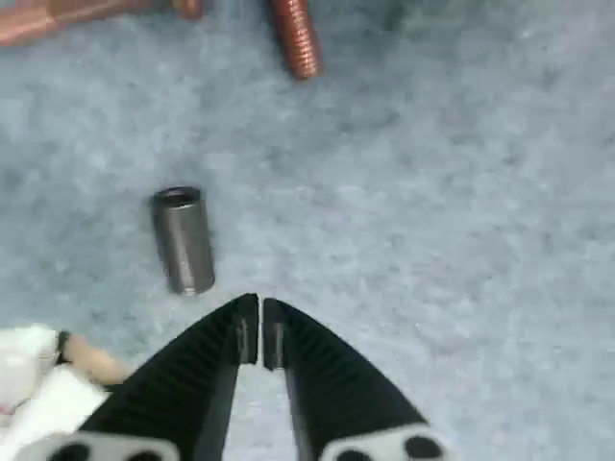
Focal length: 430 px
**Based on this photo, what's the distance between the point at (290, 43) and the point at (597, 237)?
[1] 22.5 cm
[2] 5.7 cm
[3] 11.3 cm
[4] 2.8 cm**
3

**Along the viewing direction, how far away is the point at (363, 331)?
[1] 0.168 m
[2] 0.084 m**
1

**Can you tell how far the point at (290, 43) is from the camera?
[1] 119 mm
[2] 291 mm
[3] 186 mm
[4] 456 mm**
1

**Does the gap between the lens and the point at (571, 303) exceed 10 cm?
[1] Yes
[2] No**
1

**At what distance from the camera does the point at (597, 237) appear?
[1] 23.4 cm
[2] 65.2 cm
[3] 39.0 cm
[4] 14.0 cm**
4

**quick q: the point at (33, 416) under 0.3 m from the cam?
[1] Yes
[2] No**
1

